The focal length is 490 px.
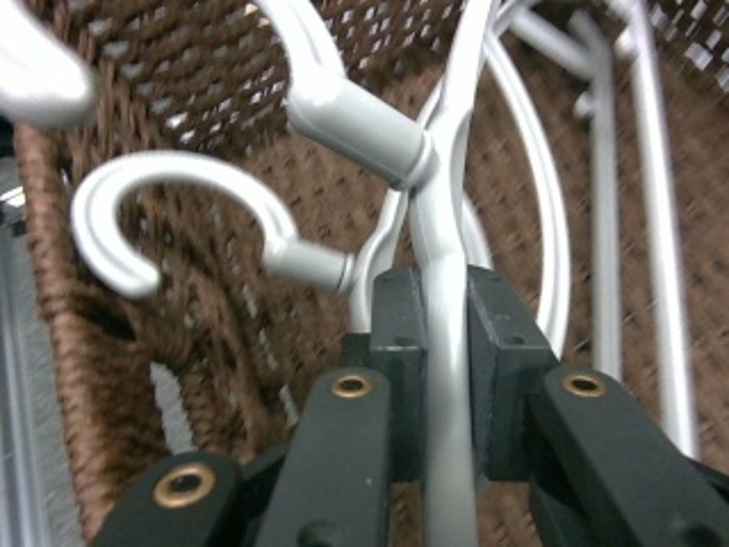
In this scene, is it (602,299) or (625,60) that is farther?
(625,60)

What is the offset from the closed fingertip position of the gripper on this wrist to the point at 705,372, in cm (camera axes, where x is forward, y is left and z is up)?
(7.0, -11.4, -3.2)

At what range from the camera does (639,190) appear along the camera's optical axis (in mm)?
219

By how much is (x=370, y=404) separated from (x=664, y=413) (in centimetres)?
16.6

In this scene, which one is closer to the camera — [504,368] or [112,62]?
[504,368]

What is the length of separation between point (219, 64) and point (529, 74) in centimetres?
15.6

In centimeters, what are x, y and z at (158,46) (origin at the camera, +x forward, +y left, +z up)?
(21.4, 8.7, 9.7)

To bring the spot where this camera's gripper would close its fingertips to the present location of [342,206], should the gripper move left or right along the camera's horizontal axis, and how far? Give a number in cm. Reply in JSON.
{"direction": "left", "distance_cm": 2.8}

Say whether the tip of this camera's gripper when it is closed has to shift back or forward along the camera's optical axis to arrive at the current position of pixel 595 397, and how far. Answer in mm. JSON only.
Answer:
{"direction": "back", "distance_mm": 46}

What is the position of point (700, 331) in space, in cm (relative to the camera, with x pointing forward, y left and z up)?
(18.8, -13.4, -2.3)

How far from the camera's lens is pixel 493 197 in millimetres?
234

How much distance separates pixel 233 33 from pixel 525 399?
0.211 metres

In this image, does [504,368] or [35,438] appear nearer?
[504,368]

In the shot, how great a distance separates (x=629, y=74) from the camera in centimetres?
23.9

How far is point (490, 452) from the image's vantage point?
7.8 cm

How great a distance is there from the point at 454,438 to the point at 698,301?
0.535 ft

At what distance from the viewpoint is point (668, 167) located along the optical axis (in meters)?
0.216

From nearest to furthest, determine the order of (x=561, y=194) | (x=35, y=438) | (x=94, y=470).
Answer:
(x=94, y=470) < (x=561, y=194) < (x=35, y=438)

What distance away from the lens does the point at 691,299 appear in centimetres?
19.3

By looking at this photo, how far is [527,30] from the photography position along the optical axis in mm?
232

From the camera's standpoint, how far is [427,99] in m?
0.260

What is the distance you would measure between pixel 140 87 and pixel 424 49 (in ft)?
0.472

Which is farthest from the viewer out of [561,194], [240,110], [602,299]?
[240,110]

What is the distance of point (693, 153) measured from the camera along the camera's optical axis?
0.217 m

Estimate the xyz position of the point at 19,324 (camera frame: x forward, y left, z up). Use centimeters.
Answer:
(114.6, 77.1, -11.5)

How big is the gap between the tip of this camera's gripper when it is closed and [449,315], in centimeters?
2.1

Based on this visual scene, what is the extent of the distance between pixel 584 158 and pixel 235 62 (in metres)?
0.171
